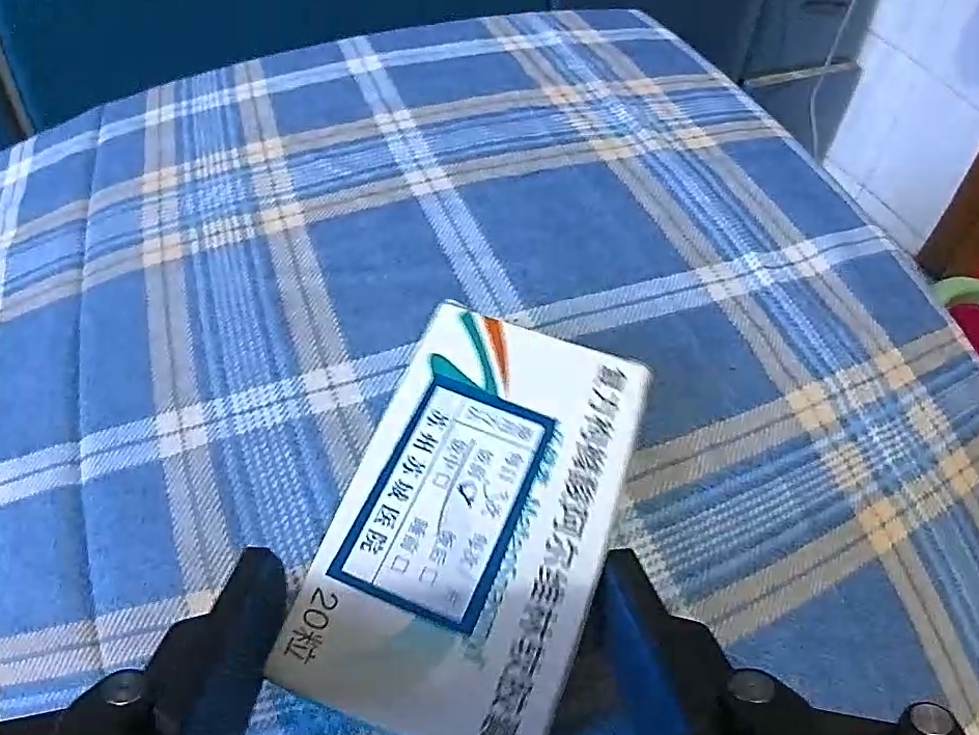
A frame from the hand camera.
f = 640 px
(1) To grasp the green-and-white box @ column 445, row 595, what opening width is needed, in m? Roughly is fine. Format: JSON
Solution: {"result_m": 0.05}
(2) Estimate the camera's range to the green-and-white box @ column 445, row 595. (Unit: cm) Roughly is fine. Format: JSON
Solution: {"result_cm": 11}
